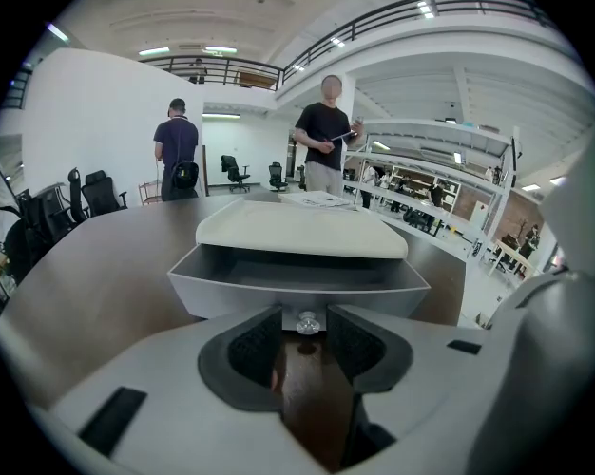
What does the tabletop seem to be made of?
Dark brown wood or a wood-like material
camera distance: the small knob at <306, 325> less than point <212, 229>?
yes
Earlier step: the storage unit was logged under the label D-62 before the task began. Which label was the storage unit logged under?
D-62
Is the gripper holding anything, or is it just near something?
The jaws are open on either side of the clear knob, and they don't appear to be gripping it.
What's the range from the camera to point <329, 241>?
15.6 centimeters
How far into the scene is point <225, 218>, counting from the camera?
18.0 centimeters
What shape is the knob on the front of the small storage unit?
The knob looks round.
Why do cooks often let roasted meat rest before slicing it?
Resting helps the meat keep more of its juices when it is cut.
